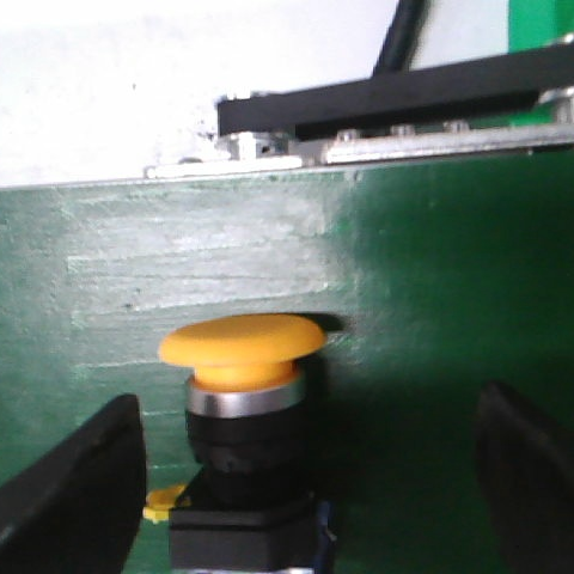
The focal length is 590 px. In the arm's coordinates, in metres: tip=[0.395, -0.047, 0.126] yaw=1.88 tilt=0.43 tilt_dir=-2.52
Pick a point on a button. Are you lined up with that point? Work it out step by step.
Button: at (243, 413)
Where the gripper would land: (341, 398)
Gap right in the image ≈ -0.021 m
Gap up in the image ≈ 0.000 m
Image right, in the arm's axes = (cos(yaw), sin(yaw)) = (cos(1.88), sin(1.88)) = (-0.304, 0.953)
Image up, in the arm's axes = (-sin(yaw), cos(yaw)) = (-0.953, -0.304)
Move = gap right × image right + gap up × image up = -0.021 × (-0.304, 0.953) + 0.000 × (-0.953, -0.304) = (0.006, -0.020) m
Goal = tip + move = (0.395, -0.047) + (0.006, -0.020) = (0.401, -0.067) m
Distance to move = √(0.006² + (-0.020)²) = 0.021 m
Lined up (within 0.02 m)? 0.021 ≥ 0.02, so no
